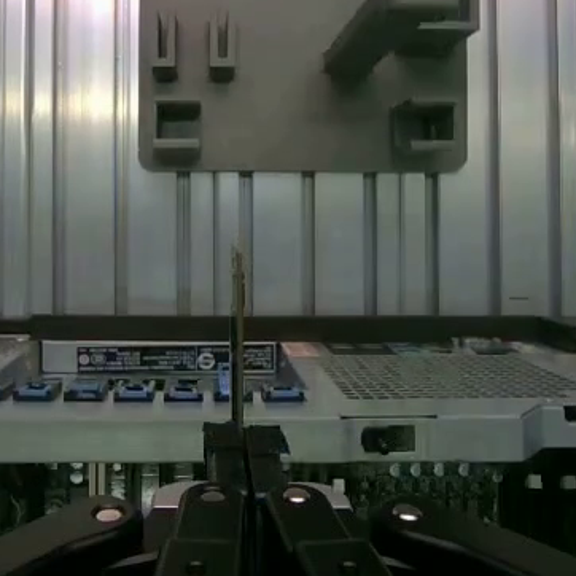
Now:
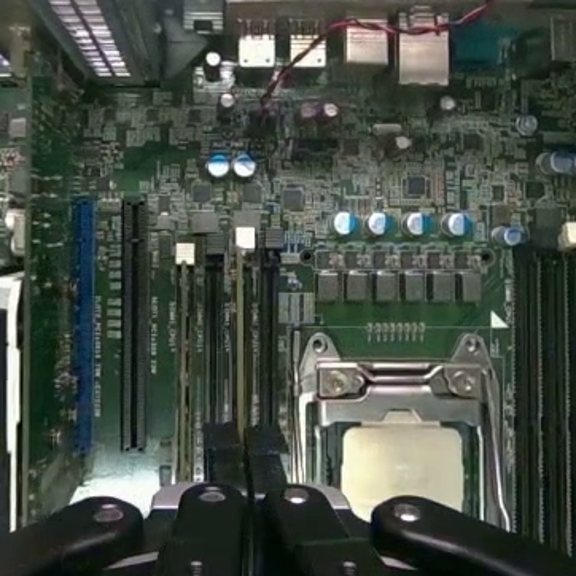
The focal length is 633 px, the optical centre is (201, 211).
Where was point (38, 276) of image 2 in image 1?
hidden
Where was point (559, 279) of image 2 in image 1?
[526, 498]
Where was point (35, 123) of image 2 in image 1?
hidden
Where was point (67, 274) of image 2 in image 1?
hidden
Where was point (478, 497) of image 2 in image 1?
out of view
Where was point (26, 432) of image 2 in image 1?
out of view
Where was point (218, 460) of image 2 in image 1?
on the gripper
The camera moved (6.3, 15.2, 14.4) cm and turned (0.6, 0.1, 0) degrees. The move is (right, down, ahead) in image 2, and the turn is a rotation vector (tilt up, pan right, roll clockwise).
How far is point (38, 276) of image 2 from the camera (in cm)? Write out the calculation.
In image 1: hidden, so can't triangulate
Depth by eye ≈ 17.0 cm
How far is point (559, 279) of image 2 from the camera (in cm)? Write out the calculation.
In image 1: (526, 498)
Lens distortion: small
Corrected for the turn = (526, 498) rotated by (-0.6, -0.1, 0) degrees = (526, 506)
Parallax in y = 506 − 279 = 227 px
Pixels from centre = 506 − 211 = 295 px
Depth = (focal length × move down − pixels from centre × move ahead) / parallax = (633 × 15.2 − 295 × 14.4) / 227 = (9621.6 − 4248) / 227 = 5373.6 / 227 = 23.7 cm
